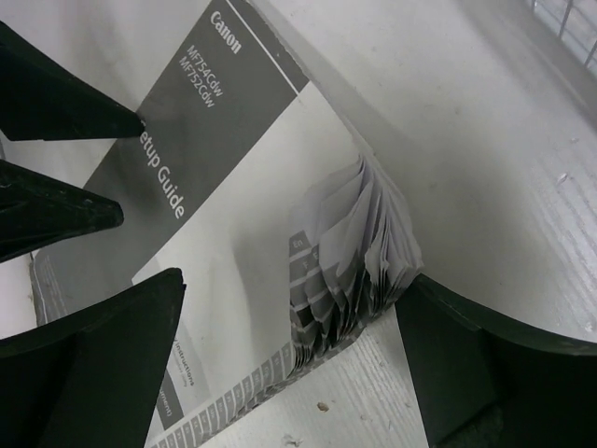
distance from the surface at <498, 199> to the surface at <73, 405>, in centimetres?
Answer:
14.1 centimetres
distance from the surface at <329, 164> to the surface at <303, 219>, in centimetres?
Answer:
3.7 centimetres
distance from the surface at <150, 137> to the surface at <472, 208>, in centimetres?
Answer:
17.7 centimetres
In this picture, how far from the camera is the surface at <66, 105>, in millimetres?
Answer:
197 millimetres
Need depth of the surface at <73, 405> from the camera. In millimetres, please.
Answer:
77 millimetres
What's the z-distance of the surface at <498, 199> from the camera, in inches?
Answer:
5.2 inches
